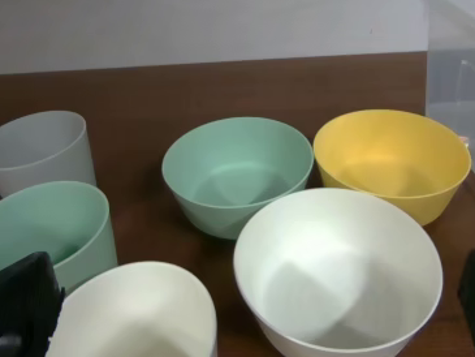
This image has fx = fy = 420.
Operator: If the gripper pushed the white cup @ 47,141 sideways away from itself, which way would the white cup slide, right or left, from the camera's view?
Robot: left
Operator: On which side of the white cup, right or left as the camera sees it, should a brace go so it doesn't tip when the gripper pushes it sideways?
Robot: left
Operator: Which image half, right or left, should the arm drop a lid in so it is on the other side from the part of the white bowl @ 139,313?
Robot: right
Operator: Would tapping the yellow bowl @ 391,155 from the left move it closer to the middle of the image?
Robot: no
